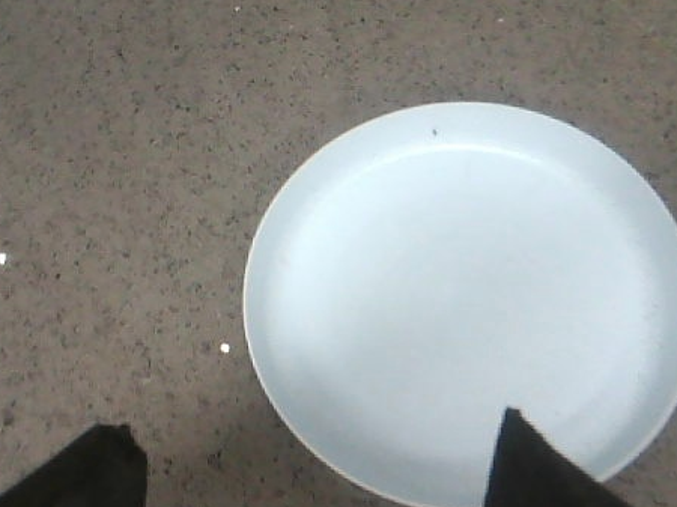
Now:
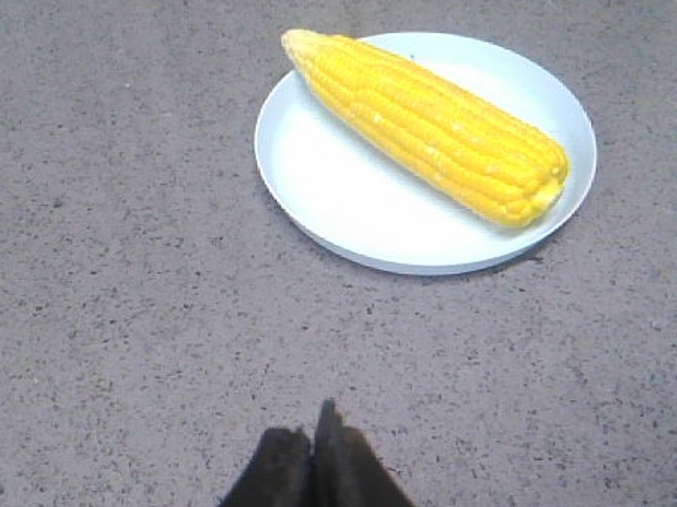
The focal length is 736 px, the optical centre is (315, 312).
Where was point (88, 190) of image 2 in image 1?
[41, 397]
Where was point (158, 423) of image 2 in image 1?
out of view
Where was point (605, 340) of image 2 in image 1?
out of view
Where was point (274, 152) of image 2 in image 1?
[271, 327]
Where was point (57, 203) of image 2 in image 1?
[8, 418]
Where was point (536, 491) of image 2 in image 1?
out of view
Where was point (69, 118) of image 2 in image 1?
[0, 276]
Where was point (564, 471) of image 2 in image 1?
out of view
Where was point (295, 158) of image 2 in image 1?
[299, 325]
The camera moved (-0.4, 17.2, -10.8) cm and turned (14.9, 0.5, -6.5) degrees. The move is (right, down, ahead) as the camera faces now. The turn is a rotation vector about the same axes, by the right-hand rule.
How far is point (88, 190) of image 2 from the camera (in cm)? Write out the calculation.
In image 1: (41, 397)
Lens distortion: small
With the camera's turn undone = (41, 397) rotated by (-14.9, -0.5, 6.5) degrees = (-3, 567)
Disparity in y = 567 - 190 = 377 px
Pixels from centre = 567 - 312 = 255 px
Depth = (focal length · move down - pixels from centre · move ahead) / disparity = (736 · 17.2 - 255 · (-10.8)) / 377 = (12659.2 - (-2754)) / 377 = 15413.2 / 377 = 40.9 cm
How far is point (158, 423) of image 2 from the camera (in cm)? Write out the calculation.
In image 1: out of view, so can't triangulate
Estimated depth ≈ 32.7 cm
